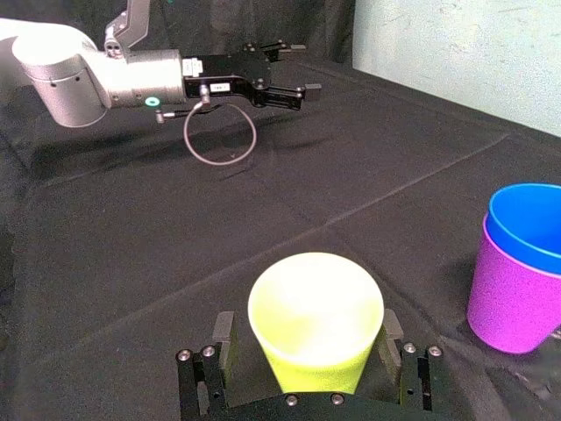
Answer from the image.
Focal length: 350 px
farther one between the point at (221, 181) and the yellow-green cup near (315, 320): the point at (221, 181)
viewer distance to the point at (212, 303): 27.0 cm
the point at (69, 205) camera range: 39.4 cm
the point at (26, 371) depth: 23.6 cm
